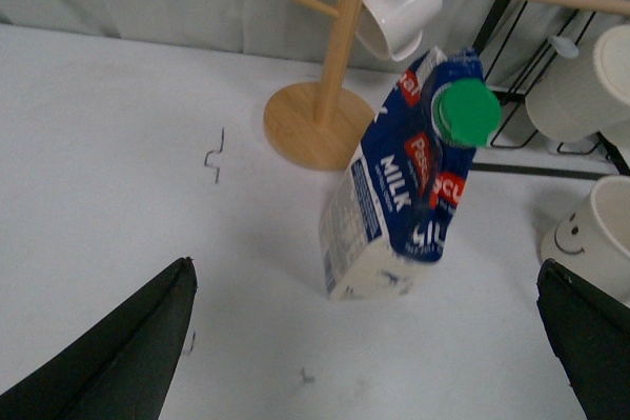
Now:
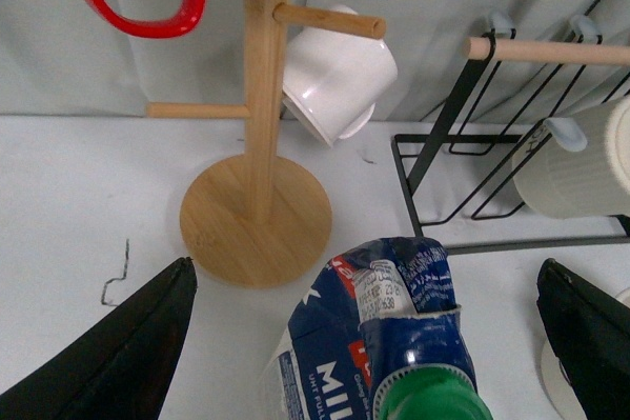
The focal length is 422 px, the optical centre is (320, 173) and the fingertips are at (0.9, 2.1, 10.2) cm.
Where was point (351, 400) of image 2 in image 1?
[404, 176]
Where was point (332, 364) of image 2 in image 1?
[392, 156]
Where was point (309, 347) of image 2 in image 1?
[375, 150]
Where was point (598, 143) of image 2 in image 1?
[588, 58]
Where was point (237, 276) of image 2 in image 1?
[306, 157]
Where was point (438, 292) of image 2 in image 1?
[467, 62]
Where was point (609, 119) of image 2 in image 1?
[597, 40]
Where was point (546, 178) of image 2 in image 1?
[551, 97]
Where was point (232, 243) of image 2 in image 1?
[303, 136]
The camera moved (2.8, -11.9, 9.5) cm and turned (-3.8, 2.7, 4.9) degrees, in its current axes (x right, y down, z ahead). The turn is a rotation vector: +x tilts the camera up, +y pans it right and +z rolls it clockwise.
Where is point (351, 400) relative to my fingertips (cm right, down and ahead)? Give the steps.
In image 1: (404, 176)
Lens distortion: small
Without the rotation = (404, 176) rotated by (3.8, -2.7, -4.9) degrees = (382, 142)
Disparity in y = 142 - 400 = -258 px
Pixels from centre = 142 - 173 = -31 px
Depth = (focal length * move down - pixels from centre * move ahead) / disparity = (422 * (-11.9) - (-31) * 9.5) / (-258) = (-5021.8 - (-294.5)) / (-258) = -4727.3 / (-258) = 18.3 cm
Right of the camera = (x - centre x) * depth / focal length = (351 - 320) * 18.3 / 422 = 1.3 cm
Down from the camera = (y - centre y) * depth / focal length = (400 - 173) * 18.3 / 422 = 9.8 cm
Offset = (right, down, depth) - fingertips = (1.3, 9.8, 18.3) - (0.9, 2.1, 10.2) = (0.4, 7.7, 8.1) cm
Between the fingers? no
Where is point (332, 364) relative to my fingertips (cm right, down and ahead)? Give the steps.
In image 1: (392, 156)
Lens distortion: small
Without the rotation = (392, 156) rotated by (3.8, -2.7, -4.9) degrees = (369, 123)
Disparity in y = 123 - 364 = -241 px
Pixels from centre = 123 - 173 = -50 px
Depth = (focal length * move down - pixels from centre * move ahead) / disparity = (422 * (-11.9) - (-50) * 9.5) / (-241) = (-5021.8 - (-475)) / (-241) = -4546.8 / (-241) = 18.9 cm
Right of the camera = (x - centre x) * depth / focal length = (332 - 320) * 18.9 / 422 = 0.5 cm
Down from the camera = (y - centre y) * depth / focal length = (364 - 173) * 18.9 / 422 = 8.6 cm
Offset = (right, down, depth) - fingertips = (0.5, 8.6, 18.9) - (0.9, 2.1, 10.2) = (-0.4, 6.5, 8.7) cm
Between the fingers? no
